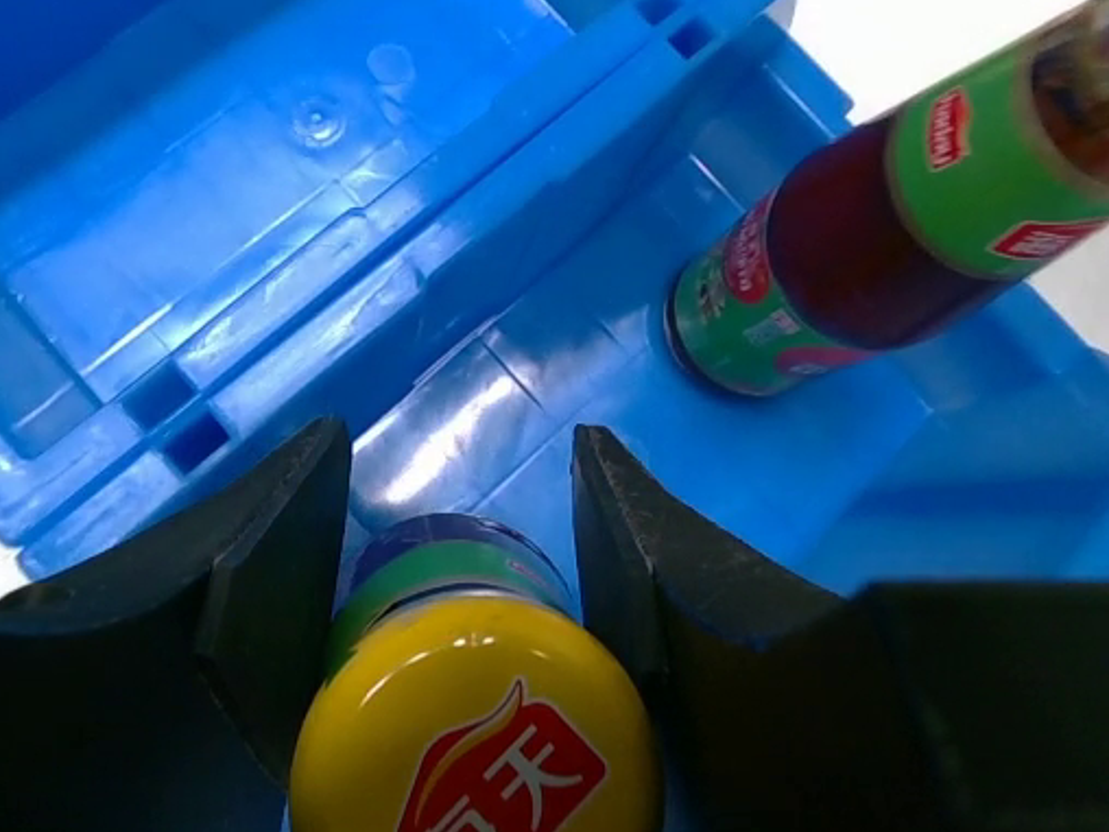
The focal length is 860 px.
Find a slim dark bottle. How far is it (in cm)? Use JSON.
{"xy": [907, 223], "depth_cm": 16.5}
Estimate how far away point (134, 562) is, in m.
0.086
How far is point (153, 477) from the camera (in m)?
0.155
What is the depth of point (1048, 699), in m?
0.030
